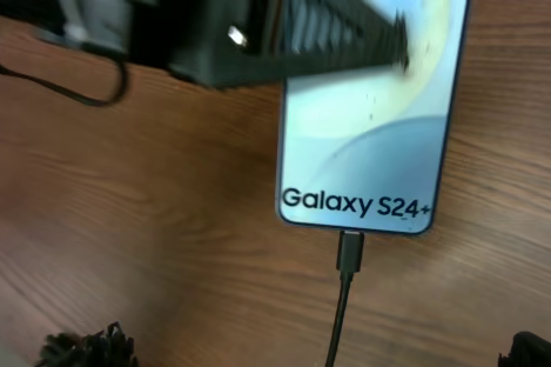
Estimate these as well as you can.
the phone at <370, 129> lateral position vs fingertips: 1.9 centimeters to the right
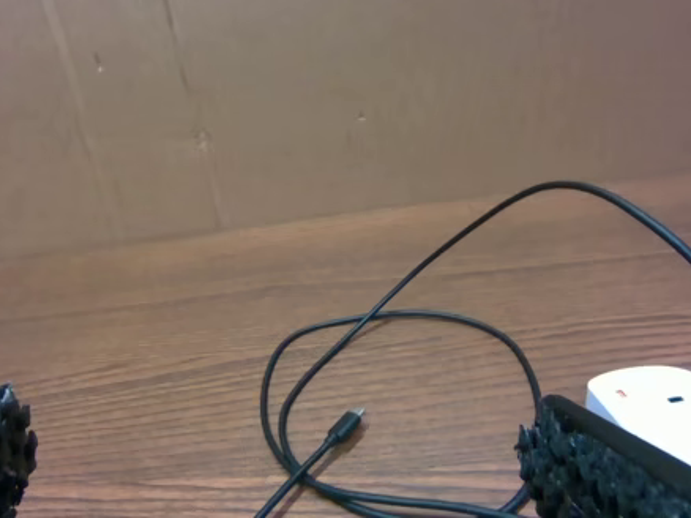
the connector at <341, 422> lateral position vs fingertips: 3.4 centimeters to the right
